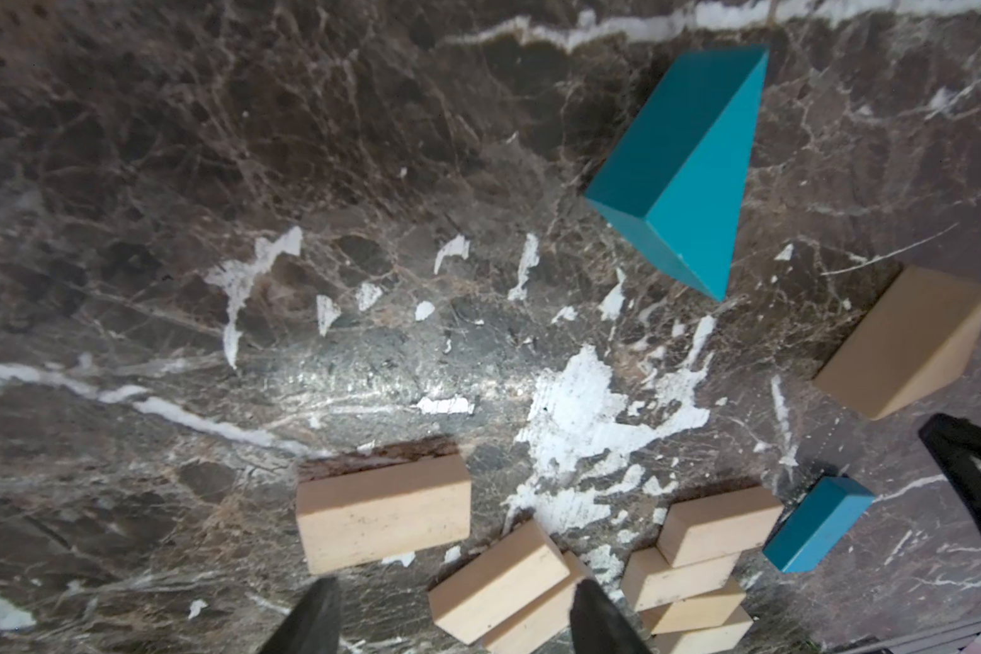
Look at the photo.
[request] After a 20 centimeters push forward along its pointing axis, is the end effector still shy of the teal rectangular block at (x=836, y=501)? True or false?
[reply] false
[request] Camera view: the tan triangle left or right of the gripper?
[reply] right
[request] What's the horizontal offset of the teal rectangular block at (x=836, y=501) from the tool tip in this view in cm? Round it. Use signs: + is right.
[reply] 21
[request] If the end effector travels 5 centimeters straight along where it's pointed, does it stop short of the tan triangle? True or false?
[reply] true
[request] camera view, up or down, to get the fingers pointed at the tan triangle
[reply] up
